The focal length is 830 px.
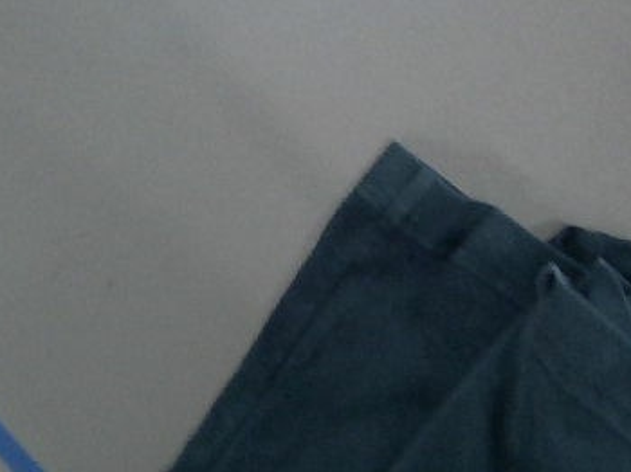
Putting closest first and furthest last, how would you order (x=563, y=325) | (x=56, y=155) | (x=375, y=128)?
(x=563, y=325) → (x=375, y=128) → (x=56, y=155)

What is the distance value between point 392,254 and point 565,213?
6.0 centimetres

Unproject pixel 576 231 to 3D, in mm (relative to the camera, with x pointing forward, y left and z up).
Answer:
(272, -85, 1)

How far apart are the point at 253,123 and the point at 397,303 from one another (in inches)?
3.22

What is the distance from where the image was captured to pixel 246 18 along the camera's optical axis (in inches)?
11.74

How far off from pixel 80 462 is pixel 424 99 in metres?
0.18

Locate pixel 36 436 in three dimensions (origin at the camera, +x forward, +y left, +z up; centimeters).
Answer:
(30.9, 10.3, -7.5)

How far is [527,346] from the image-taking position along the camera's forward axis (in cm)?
26.6

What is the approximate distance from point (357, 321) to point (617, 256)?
0.09 metres

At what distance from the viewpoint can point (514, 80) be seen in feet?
0.93

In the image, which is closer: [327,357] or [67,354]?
[327,357]

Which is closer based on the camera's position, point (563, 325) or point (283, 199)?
point (563, 325)

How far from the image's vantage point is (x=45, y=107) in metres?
0.31

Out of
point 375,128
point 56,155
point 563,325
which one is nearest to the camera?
point 563,325

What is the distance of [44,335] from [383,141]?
143mm

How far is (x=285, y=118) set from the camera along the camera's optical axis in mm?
294

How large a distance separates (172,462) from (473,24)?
186 millimetres

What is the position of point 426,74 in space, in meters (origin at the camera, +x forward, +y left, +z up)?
(0.286, -0.038, 0.055)

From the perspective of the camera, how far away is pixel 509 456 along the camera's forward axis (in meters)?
0.27

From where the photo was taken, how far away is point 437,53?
28.6 cm

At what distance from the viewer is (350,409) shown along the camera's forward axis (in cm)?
28.0

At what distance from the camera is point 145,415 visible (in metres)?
0.30
